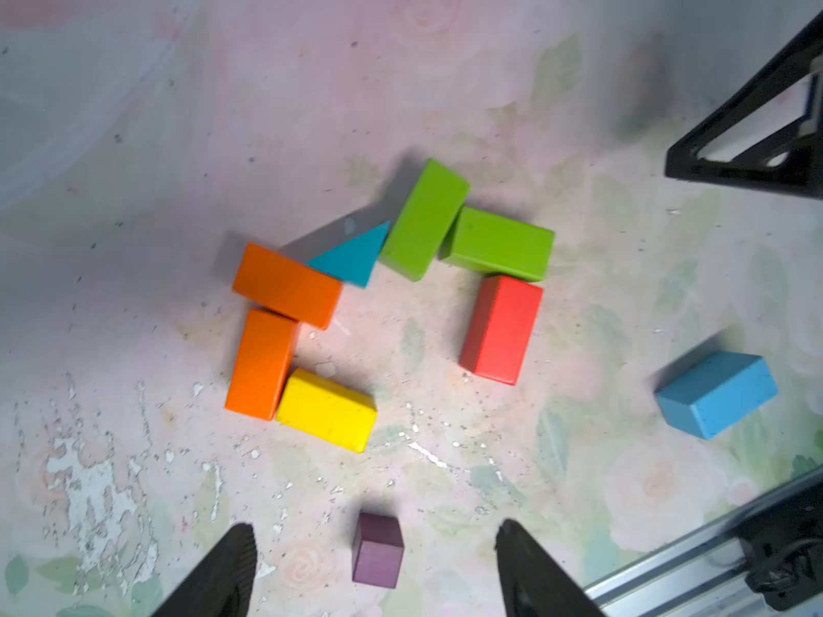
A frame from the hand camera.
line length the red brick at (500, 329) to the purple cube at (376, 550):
15 cm
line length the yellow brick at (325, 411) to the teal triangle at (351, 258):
9 cm
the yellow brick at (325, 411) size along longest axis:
6 cm
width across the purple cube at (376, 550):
3 cm
